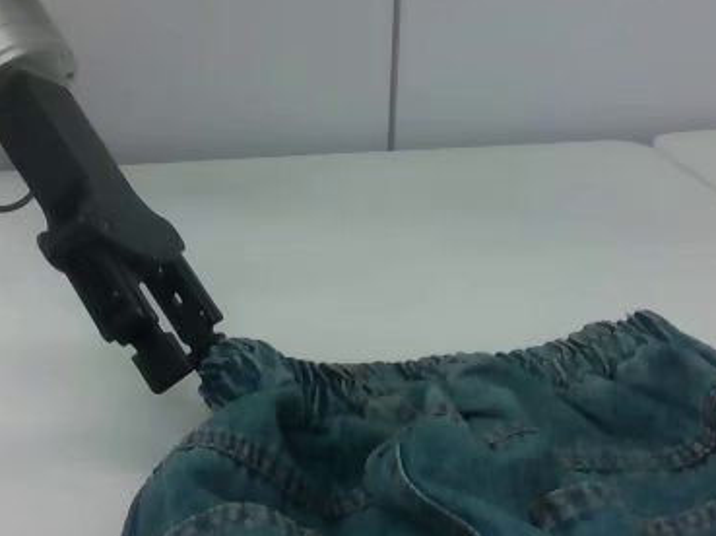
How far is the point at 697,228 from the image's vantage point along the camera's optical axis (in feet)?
2.35

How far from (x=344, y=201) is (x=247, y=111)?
11.0cm

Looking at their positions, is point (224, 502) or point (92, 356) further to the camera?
point (92, 356)

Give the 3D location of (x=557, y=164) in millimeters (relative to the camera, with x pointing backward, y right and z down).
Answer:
(-823, 138, -72)

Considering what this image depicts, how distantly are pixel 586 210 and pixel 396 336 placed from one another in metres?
0.22

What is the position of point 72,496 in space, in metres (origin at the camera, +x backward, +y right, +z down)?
(-0.452, -0.111, 0.089)

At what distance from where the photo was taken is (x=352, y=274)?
2.117ft

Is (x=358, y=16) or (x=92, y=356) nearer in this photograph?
(x=92, y=356)

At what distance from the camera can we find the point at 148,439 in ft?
1.60

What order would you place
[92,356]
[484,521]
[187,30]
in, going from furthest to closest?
[187,30] → [92,356] → [484,521]

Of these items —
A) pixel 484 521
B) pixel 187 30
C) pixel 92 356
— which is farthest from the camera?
pixel 187 30

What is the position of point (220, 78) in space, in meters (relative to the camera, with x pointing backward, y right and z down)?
(-0.793, -0.093, -0.127)

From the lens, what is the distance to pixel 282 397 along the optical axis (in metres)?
0.43

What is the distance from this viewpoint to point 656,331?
543 millimetres

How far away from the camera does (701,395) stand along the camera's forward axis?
1.635 ft

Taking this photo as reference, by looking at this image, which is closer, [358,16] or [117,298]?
[117,298]

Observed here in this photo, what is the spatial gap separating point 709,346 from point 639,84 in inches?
14.38

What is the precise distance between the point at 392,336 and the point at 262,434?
0.562ft

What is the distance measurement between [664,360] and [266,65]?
38.2cm

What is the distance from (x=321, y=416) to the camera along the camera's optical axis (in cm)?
45.3

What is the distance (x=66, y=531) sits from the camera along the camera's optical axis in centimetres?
43.1

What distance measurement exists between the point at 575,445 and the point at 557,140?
0.42 meters

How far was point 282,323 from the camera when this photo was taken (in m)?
0.59
